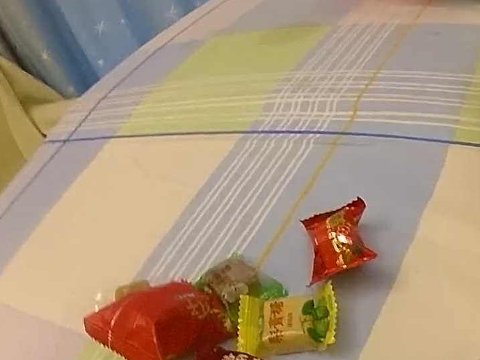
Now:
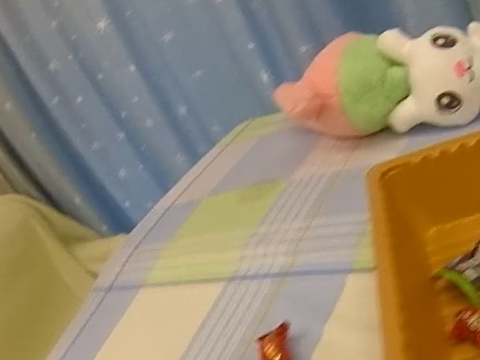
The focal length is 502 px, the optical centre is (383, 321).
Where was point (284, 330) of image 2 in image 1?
[355, 213]
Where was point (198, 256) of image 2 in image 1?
[198, 102]
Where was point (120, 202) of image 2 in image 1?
[93, 60]
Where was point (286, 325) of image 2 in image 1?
[358, 206]
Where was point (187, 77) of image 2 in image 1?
out of view
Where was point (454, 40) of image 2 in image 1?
out of view
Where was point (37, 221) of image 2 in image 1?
out of view
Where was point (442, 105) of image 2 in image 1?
out of view
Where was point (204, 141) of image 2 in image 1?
out of view
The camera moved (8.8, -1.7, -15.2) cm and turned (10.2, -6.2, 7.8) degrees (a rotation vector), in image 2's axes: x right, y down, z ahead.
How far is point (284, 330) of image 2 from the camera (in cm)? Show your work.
Match in image 1: (355, 213)
Lens distortion: small
Corrected for the turn = (355, 213) rotated by (-10.2, 6.2, -7.8) degrees = (401, 305)
Parallax in x = 401 − 284 = 117 px
Pixels from centre = 401 − 383 = 18 px
Depth = (focal length × move right − pixels from centre × move ahead) / parallax = (502 × 8.8 − 18 × (-15.2)) / 117 = (4417.6 − (-273.6)) / 117 = 4691.2 / 117 = 40.1 cm
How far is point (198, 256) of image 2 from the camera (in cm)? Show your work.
Match in image 1: (198, 102)
Lens distortion: too large to triangulate
Depth by eye ≈ 55.8 cm
